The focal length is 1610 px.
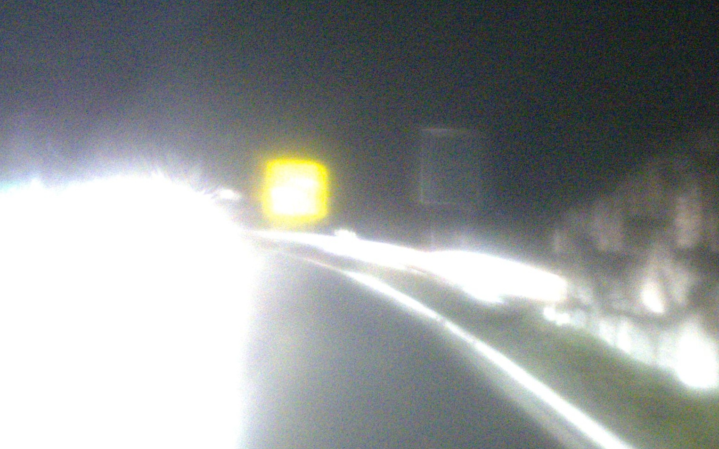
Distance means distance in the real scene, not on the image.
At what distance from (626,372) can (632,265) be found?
72.8 inches

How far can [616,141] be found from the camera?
32600 mm

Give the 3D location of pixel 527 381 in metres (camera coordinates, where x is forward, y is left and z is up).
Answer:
(15.14, -1.58, -1.47)

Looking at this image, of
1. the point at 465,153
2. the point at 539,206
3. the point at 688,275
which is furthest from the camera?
the point at 539,206

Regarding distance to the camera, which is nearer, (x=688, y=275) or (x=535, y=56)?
(x=688, y=275)

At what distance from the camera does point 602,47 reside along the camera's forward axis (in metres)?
37.9

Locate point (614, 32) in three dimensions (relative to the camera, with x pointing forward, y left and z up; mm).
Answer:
(38014, -5993, 4498)

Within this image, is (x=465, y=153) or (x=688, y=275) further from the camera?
(x=465, y=153)

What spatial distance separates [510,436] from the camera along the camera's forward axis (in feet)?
38.0

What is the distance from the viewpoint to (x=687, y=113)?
29209 millimetres

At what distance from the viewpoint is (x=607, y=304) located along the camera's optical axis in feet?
55.7

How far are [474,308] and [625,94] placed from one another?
1250cm

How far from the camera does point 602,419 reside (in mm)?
12156

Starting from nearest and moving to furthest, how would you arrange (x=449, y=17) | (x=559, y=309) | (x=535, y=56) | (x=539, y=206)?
(x=559, y=309), (x=539, y=206), (x=535, y=56), (x=449, y=17)

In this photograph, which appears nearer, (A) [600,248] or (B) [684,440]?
(B) [684,440]

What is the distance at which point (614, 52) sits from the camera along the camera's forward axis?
1490 inches

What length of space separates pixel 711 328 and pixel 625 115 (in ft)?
78.0

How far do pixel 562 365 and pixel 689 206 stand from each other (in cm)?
232

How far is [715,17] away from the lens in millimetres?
32158

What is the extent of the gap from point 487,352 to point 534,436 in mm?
6823

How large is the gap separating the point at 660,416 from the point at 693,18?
72.9 feet

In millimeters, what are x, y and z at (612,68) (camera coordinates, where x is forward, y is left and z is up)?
(37917, -5945, 3637)

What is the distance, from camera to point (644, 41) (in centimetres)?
3803
